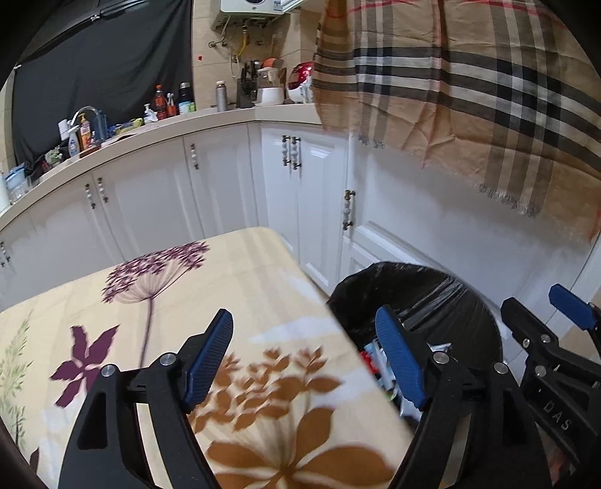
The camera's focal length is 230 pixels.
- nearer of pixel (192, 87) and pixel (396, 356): pixel (396, 356)
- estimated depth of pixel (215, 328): 9.3 centimetres
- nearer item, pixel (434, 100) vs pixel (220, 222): pixel (434, 100)
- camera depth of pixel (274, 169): 95.4 centimetres
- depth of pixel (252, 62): 98.2 centimetres
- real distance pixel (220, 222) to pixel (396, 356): 112.1 centimetres
